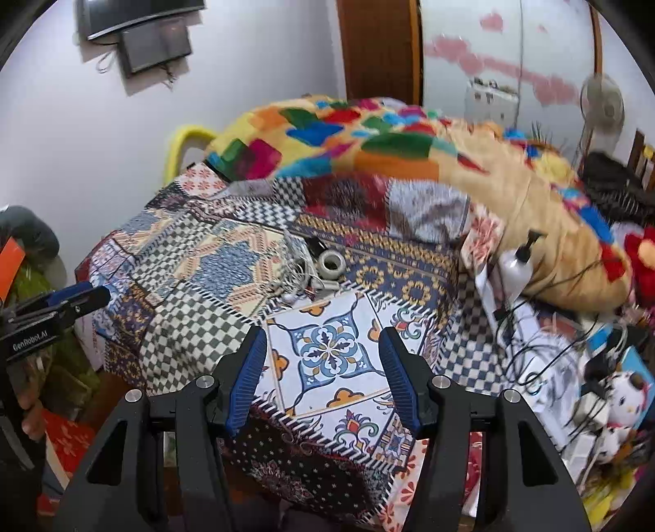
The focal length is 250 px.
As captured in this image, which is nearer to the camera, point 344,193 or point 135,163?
point 344,193

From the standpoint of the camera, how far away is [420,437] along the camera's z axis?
6.3 cm

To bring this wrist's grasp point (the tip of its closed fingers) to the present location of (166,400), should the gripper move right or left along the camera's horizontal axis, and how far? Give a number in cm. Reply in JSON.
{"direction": "left", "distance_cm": 5.4}

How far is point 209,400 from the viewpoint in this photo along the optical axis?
0.07 m

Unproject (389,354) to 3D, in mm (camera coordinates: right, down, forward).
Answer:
(30, 36, 101)

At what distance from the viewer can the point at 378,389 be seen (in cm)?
25.5

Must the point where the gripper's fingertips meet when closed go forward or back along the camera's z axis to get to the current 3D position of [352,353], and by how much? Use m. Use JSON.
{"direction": "forward", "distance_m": 0.159}

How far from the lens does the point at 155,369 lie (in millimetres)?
339

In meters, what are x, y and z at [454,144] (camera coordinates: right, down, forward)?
(0.466, -0.436, 0.707)

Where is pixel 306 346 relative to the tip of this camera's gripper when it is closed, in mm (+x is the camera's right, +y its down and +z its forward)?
(-18, 57, 173)

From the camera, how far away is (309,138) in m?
0.67

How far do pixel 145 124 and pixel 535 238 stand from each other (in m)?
1.53

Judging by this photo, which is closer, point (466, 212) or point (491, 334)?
point (491, 334)

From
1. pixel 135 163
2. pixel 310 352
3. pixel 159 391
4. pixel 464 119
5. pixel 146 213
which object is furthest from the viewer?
pixel 464 119

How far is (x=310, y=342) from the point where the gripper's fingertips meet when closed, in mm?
185

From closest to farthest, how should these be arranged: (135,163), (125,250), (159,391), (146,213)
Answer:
1. (159,391)
2. (125,250)
3. (146,213)
4. (135,163)

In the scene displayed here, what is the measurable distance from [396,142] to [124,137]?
1231mm

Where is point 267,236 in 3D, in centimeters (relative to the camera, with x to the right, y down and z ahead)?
(-9.2, -6.1, 44.6)

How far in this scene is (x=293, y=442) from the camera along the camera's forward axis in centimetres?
23.9

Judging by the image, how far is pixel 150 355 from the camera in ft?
1.13

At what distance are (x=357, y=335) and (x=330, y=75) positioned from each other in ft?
9.12

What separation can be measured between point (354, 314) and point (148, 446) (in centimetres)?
29.1

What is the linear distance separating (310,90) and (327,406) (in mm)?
2487

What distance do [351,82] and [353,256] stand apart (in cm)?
270.5

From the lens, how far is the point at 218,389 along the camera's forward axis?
0.07m

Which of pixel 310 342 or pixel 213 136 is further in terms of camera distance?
pixel 213 136

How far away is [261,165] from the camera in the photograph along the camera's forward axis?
671mm
